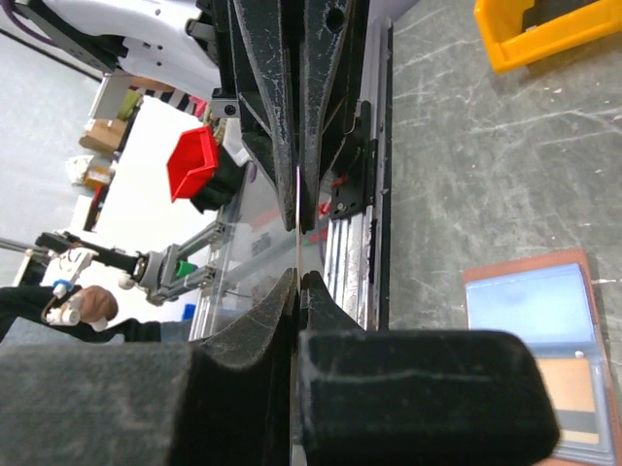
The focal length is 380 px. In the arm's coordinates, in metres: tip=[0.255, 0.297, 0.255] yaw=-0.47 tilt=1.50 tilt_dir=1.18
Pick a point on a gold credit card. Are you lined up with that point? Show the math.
Gold credit card: at (567, 378)
Going straight down, the gripper lands at: (561, 367)
Gap right in the image ≈ 0.001 m
Gap up in the image ≈ -0.007 m
Image right, in the arm's axes = (cos(yaw), sin(yaw)) = (cos(-0.47), sin(-0.47)) = (0.892, -0.453)
Image up, in the arm's axes = (-sin(yaw), cos(yaw)) = (0.453, 0.892)
Move = gap right * image right + gap up * image up = 0.001 * (0.892, -0.453) + (-0.007) * (0.453, 0.892) = (-0.002, -0.007) m
New position = tip + move = (0.255, 0.297) + (-0.002, -0.007) = (0.253, 0.290) m
Length of the move = sqrt((-0.002)^2 + (-0.007)^2) = 0.007 m
Lined up (within 0.02 m)? 0.007 < 0.02, so yes
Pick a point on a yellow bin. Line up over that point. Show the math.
Yellow bin: at (512, 48)
Going straight down, the gripper lands at: (561, 367)
Gap right in the image ≈ 0.064 m (as if seen from straight overhead; perspective puts the point's pixel left of the landing spot)
Gap up in the image ≈ 0.289 m
Image right, in the arm's axes = (cos(yaw), sin(yaw)) = (cos(-0.47), sin(-0.47)) = (0.892, -0.453)
Image up, in the arm's axes = (-sin(yaw), cos(yaw)) = (0.453, 0.892)
Move = gap right * image right + gap up * image up = 0.064 * (0.892, -0.453) + 0.289 * (0.453, 0.892) = (0.188, 0.229) m
New position = tip + move = (0.255, 0.297) + (0.188, 0.229) = (0.443, 0.526) m
Length of the move = sqrt(0.188^2 + 0.229^2) = 0.296 m
Lined up before moving (within 0.02 m)? 0.296 >= 0.02, so no
